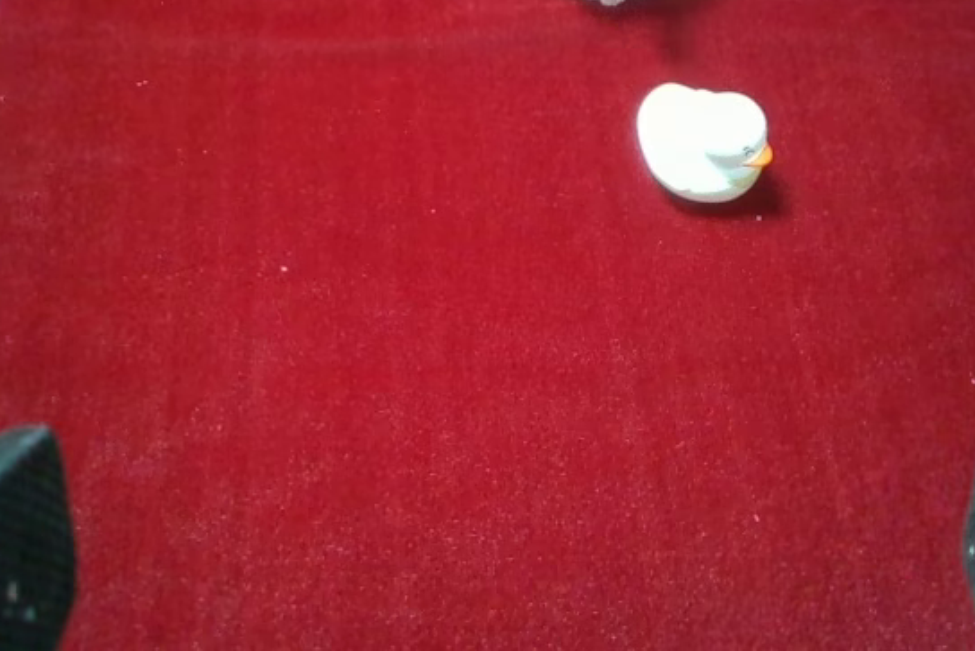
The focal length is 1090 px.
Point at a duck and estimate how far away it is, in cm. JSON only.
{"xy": [703, 140], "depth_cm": 39.8}
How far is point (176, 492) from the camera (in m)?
0.365
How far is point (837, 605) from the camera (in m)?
0.347
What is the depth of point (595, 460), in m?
0.370
